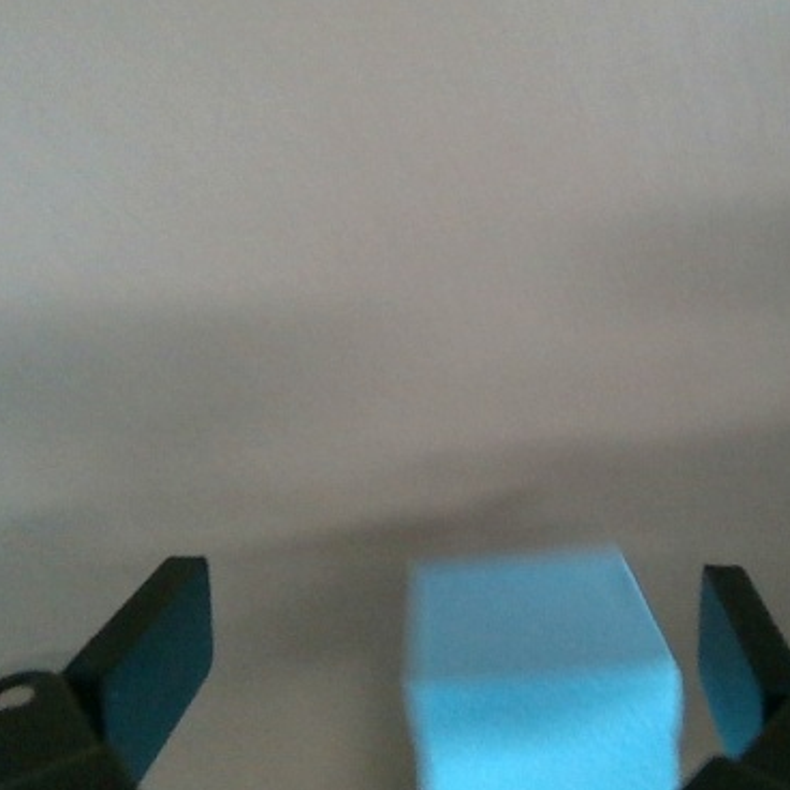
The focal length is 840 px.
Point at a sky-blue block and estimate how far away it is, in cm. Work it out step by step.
Location: (542, 679)
Edges: (404, 677), (681, 677)
Span in pixels = 681 − 404 = 277 px
Real span ≈ 5.9 cm
Distance from the camera = focal length × real span / span in pixels = 840 × 5.9 / 277 = 17.9 cm
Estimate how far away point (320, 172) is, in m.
0.219
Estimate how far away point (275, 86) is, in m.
0.216
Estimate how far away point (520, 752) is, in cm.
17.5
